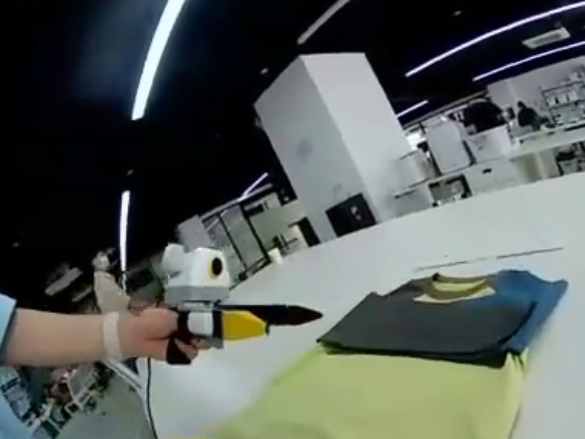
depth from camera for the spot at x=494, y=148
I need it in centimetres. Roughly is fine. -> 202 centimetres.
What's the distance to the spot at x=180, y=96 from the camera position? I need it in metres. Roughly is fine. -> 3.28 metres.
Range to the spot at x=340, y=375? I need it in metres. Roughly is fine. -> 0.36 metres.
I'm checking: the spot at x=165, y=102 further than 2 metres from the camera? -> Yes.
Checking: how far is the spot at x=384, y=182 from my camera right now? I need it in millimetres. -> 3003 millimetres.
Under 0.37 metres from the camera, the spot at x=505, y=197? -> No.
